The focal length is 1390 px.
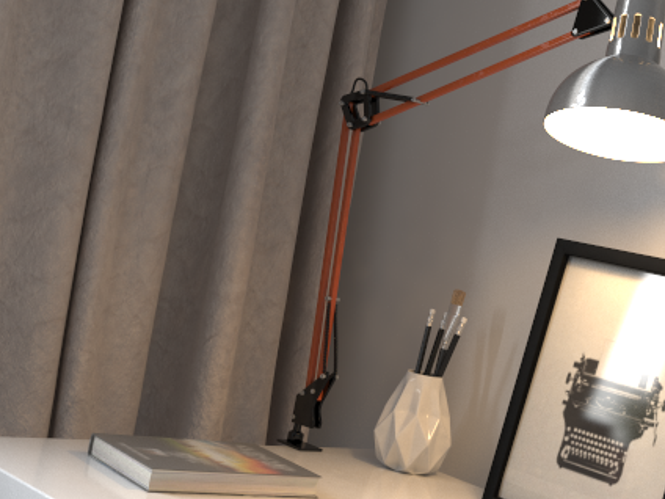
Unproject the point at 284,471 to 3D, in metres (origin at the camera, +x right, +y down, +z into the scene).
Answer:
(-0.05, 0.24, 1.53)

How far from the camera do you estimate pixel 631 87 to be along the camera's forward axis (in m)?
1.39

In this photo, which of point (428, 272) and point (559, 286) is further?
point (428, 272)

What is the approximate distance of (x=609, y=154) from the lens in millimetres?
1541

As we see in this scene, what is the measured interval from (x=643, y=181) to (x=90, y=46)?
697 mm

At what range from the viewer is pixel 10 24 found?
5.34ft

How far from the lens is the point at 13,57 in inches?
66.4

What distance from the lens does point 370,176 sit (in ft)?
6.80

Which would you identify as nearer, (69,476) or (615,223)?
(69,476)

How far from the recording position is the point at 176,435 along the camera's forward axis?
6.14 ft

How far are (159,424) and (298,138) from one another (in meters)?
0.43

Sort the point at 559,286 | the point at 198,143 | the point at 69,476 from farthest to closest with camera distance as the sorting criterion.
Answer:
the point at 198,143, the point at 559,286, the point at 69,476

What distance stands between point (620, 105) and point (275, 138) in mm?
665

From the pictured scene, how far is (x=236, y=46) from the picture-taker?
192 centimetres

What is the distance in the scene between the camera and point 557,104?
1.43m

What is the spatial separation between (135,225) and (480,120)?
1.61 feet

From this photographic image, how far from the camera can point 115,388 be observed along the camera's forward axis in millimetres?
1809

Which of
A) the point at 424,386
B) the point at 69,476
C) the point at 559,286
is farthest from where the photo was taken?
the point at 424,386

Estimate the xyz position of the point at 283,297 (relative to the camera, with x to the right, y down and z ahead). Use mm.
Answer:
(-67, 66, 1950)

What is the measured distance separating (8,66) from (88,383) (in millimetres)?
400

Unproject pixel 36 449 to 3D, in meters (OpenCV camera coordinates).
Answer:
(-0.31, 0.21, 1.53)

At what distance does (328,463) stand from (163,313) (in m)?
0.33

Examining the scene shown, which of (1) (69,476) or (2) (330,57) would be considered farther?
(2) (330,57)
